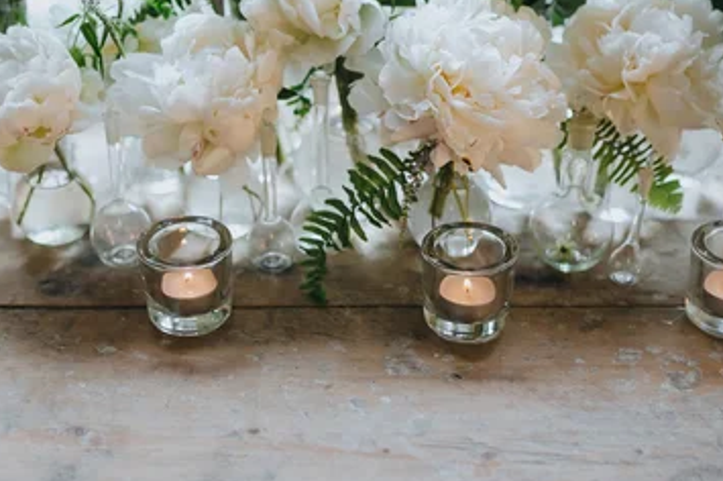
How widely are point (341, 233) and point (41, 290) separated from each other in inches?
12.6

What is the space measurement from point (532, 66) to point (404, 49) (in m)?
0.12

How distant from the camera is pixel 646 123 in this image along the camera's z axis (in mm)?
1062

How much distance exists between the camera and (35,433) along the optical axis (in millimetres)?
987

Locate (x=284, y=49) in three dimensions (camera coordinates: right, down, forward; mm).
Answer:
(-73, -180, 1078)

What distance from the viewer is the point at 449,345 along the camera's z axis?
1.09 m

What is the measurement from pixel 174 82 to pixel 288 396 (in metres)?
0.30

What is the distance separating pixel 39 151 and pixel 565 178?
1.81 feet

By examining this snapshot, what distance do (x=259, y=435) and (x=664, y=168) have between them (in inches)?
18.6

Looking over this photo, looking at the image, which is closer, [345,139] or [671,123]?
[671,123]

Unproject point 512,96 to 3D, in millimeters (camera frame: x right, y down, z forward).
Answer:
(133, -127, 997)

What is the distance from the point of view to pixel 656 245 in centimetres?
125

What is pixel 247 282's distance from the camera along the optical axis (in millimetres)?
1195

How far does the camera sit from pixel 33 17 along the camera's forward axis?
119 cm

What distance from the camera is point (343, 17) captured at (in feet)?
3.41

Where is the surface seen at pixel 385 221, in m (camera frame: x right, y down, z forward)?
(0.02, -0.02, 1.12)

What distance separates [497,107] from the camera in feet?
3.26

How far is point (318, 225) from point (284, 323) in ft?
0.37

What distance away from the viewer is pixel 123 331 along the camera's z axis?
1.12 metres

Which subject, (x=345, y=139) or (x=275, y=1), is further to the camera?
(x=345, y=139)
